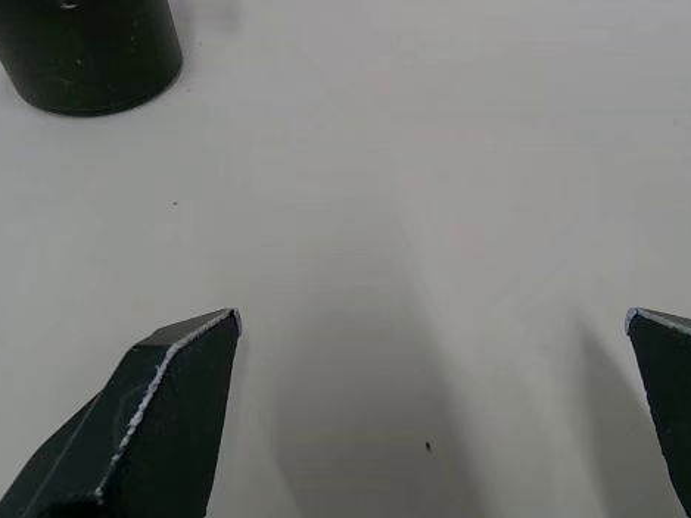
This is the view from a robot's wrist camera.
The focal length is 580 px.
Taking depth into account, what's the distance between the surface at (226, 333) and the surface at (397, 383)?
Answer:
4.2 centimeters
distance camera the surface at (67, 56)
Answer:
16.4 centimeters
From the camera's point of view, which is nearer: the surface at (397, 383) or the surface at (226, 333)?
Answer:
The surface at (226, 333)
